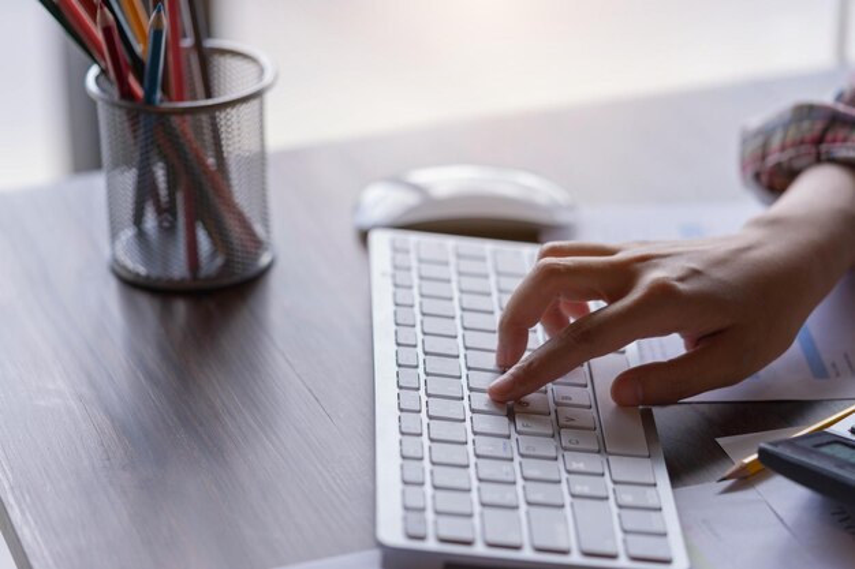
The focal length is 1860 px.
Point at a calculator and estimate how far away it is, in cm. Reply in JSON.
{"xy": [817, 460], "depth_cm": 76.2}
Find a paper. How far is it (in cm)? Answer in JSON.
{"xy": [811, 343], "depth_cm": 89.8}
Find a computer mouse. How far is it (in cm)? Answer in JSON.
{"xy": [466, 201], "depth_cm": 100.8}
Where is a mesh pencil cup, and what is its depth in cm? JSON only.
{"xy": [190, 176], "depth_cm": 91.8}
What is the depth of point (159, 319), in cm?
91.6
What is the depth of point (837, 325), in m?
0.915
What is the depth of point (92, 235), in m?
0.997
